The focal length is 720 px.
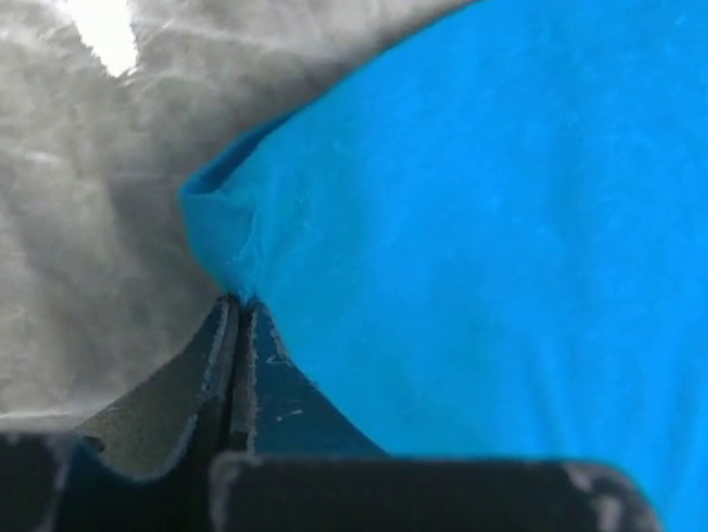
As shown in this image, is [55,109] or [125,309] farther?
[125,309]

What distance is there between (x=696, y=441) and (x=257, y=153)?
233 mm

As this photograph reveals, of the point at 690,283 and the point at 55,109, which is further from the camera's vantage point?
the point at 690,283

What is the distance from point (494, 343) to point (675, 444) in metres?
0.114

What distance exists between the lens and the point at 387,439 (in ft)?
0.763

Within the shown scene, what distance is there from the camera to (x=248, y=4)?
17.5 cm

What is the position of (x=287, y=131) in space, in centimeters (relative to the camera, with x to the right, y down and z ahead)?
(-1.8, -3.5, 18.5)

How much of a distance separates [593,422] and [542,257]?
2.98 inches

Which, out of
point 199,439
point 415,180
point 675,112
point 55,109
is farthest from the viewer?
point 675,112

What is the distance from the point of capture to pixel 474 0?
0.676ft

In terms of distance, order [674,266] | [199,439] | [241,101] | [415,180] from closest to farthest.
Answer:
[199,439] → [241,101] → [415,180] → [674,266]

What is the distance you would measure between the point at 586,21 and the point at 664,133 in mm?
53

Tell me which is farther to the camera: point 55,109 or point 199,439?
point 55,109

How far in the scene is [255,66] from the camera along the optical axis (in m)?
0.181

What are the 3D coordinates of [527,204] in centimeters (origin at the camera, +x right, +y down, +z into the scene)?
(5.4, -2.0, 23.3)

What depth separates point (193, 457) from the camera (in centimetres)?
7.2

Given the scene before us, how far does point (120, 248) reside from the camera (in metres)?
0.179

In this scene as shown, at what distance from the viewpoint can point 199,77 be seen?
0.574ft

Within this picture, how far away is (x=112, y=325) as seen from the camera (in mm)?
184

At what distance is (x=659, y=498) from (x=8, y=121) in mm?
288

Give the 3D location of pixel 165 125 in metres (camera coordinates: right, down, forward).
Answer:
(-0.047, -0.035, 0.175)

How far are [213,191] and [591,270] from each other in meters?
0.140

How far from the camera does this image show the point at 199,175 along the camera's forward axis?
0.588 feet
